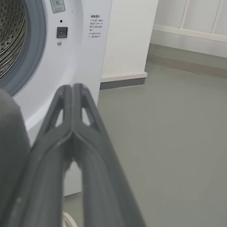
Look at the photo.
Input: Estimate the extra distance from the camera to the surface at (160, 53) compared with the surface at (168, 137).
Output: 30.8 inches
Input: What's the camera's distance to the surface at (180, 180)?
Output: 35.6 inches
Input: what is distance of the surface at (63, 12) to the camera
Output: 18.7 inches
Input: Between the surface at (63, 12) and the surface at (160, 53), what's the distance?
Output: 58.1 inches
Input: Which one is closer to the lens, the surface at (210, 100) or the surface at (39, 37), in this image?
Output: the surface at (39, 37)
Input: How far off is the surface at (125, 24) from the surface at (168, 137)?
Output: 22.5 inches
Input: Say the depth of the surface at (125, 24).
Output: 49.2 inches
